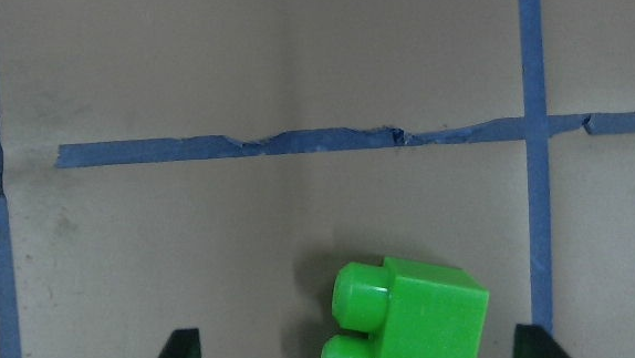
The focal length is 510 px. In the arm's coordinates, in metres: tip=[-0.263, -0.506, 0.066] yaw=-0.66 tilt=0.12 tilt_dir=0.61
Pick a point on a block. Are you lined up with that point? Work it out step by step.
Block: at (420, 313)
Where the gripper would land: (342, 299)
Offset right in the picture ≈ 0.030 m
Offset up in the picture ≈ -0.005 m
Picture right, in the arm's axes = (cos(yaw), sin(yaw)) = (cos(-0.66), sin(-0.66)) = (0.790, -0.613)
Picture up, in the arm's axes = (-sin(yaw), cos(yaw)) = (0.613, 0.790)
Move = offset right · picture right + offset up · picture up = 0.030 · (0.790, -0.613) + (-0.005) · (0.613, 0.790) = (0.021, -0.022) m
New position = tip + move = (-0.263, -0.506) + (0.021, -0.022) = (-0.242, -0.528) m
Distance to move = √(0.021² + (-0.022)²) = 0.030 m
Lined up (within 0.02 m)? 0.030 ≥ 0.02, so no
